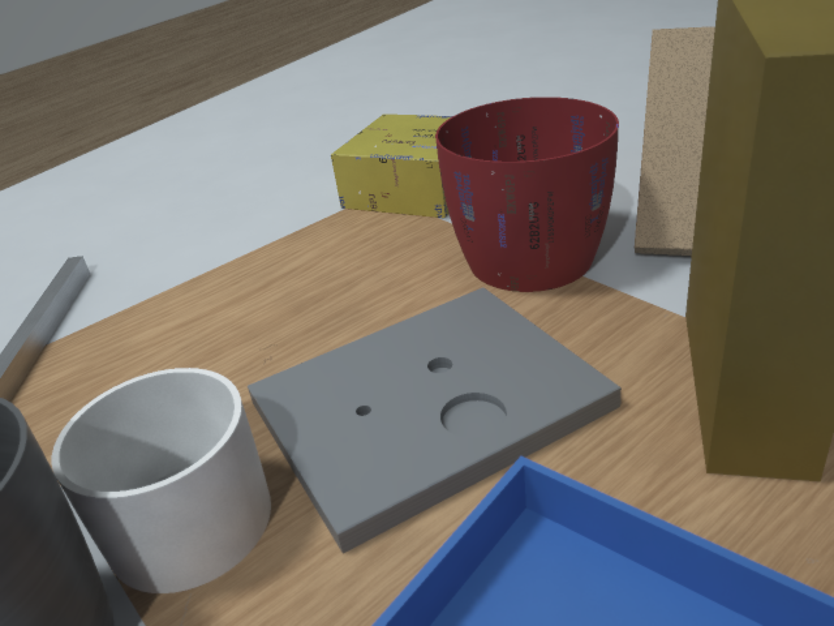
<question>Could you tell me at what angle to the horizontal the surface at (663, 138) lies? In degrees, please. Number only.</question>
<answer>48</answer>
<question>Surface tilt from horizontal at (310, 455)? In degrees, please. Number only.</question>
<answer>0</answer>
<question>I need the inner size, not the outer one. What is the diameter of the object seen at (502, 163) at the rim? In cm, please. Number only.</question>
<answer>8.7</answer>
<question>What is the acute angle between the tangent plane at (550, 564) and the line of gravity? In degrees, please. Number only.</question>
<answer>90</answer>
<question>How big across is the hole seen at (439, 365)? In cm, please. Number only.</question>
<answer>1.1</answer>
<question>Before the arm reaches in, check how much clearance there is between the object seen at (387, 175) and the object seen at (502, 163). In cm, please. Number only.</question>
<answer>3.3</answer>
